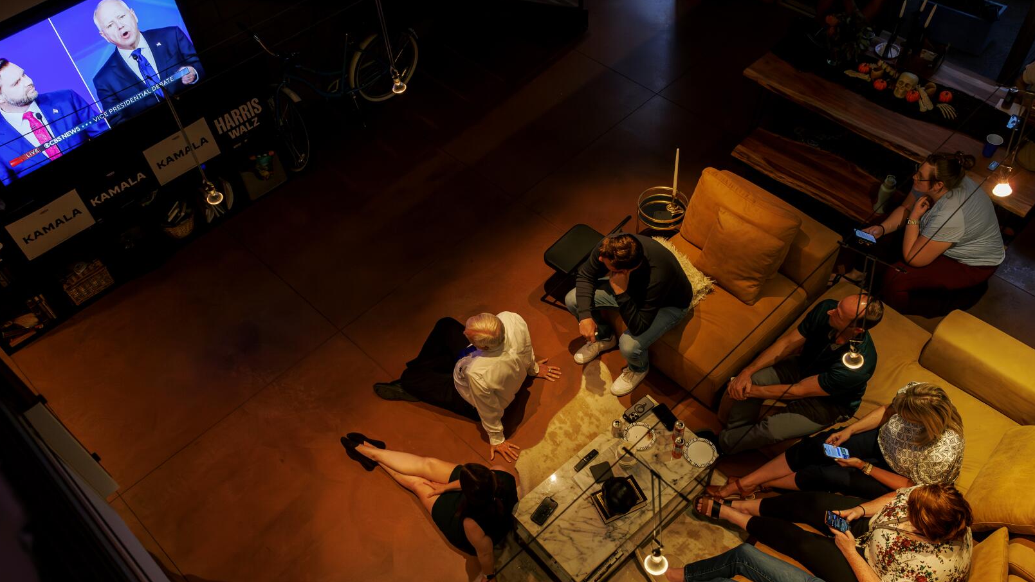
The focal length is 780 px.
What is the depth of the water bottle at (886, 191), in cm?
527.7
